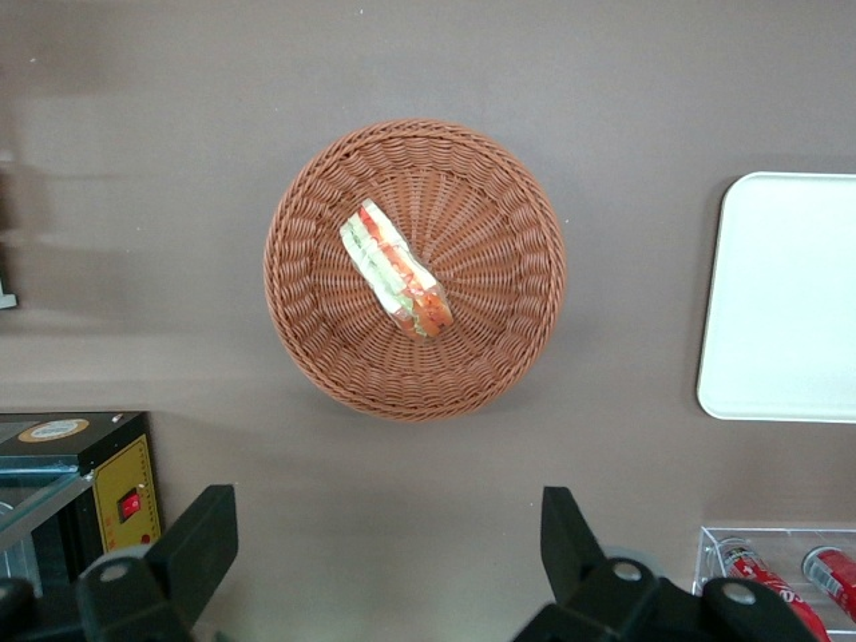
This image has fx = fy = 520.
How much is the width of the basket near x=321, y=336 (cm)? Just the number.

29

